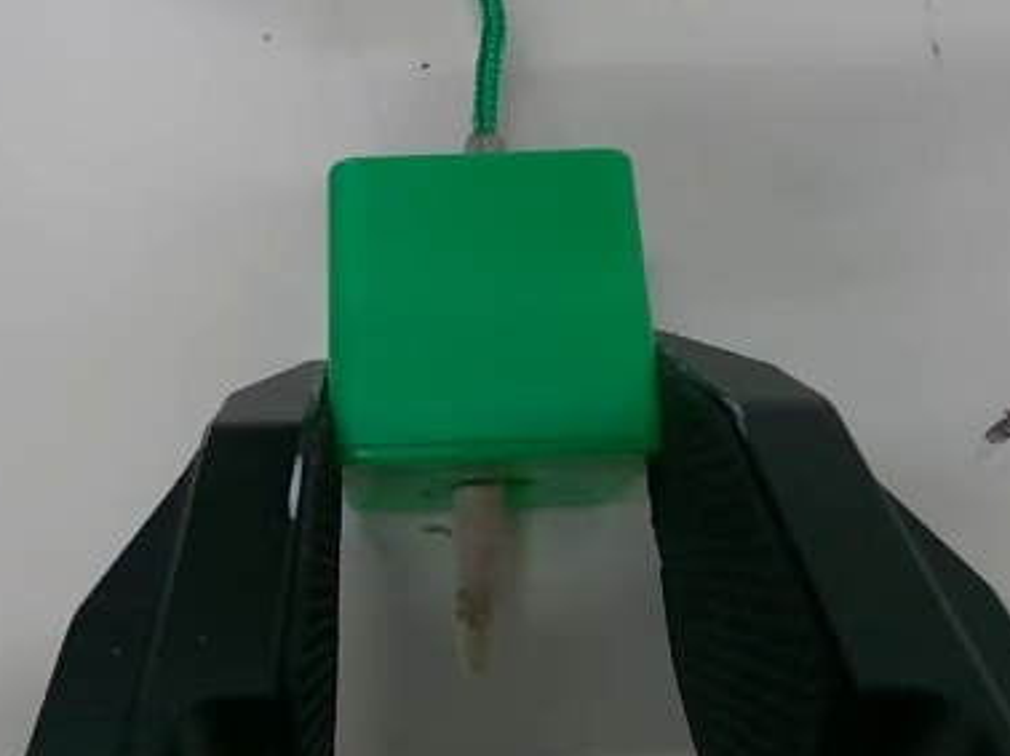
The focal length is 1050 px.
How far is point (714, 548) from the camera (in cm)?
7.6
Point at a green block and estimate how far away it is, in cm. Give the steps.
Position in the image: (490, 329)
Endpoints: (330, 335), (651, 324)
Size in the image = sqrt((651 - 330)**2 + (335 - 324)**2) = 321 px
Physical size ~ 2.6 cm
Distance = focal length * physical size / size in the image = 1050 * 2.6 / 321 = 8.5 cm
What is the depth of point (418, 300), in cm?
8.7
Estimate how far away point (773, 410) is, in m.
0.075
